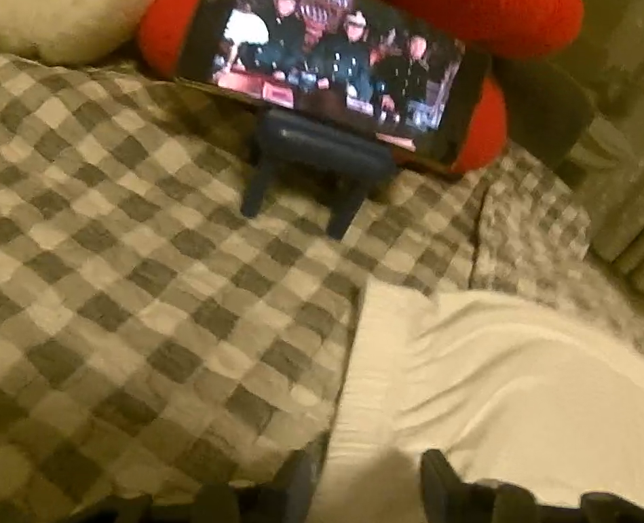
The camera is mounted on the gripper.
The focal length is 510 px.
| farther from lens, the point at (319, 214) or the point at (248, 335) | the point at (319, 214) |
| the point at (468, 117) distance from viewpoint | 277 mm |
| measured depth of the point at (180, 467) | 153 mm |
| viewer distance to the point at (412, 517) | 156 mm |
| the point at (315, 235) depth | 283 mm |
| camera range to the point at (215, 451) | 163 mm |
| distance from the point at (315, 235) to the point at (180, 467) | 159 mm |
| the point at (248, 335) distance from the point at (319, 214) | 108 mm |
